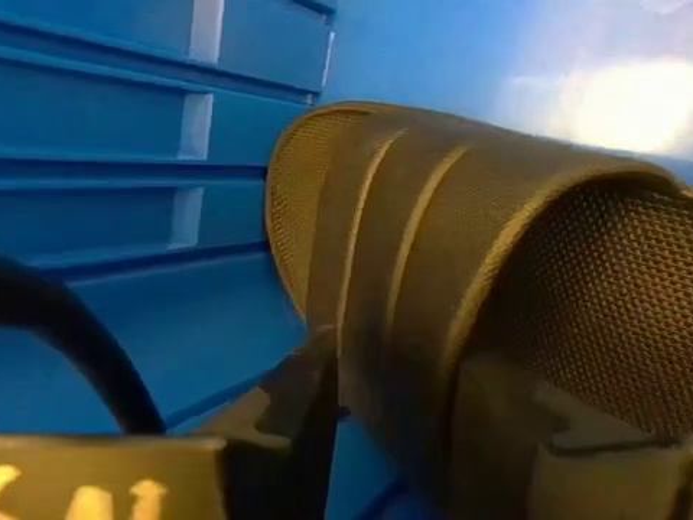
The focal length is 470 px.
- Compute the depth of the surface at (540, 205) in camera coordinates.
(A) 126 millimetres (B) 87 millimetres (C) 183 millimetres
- (B)
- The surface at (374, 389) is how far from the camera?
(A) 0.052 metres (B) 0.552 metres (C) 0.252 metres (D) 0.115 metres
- (D)
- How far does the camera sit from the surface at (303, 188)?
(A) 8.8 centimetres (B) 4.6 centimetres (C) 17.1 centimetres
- (C)
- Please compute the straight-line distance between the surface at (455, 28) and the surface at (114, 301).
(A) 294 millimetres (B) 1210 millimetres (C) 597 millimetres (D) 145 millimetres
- (D)
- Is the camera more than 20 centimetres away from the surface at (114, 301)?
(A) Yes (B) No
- (B)
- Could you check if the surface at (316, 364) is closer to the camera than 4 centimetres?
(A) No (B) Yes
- (A)
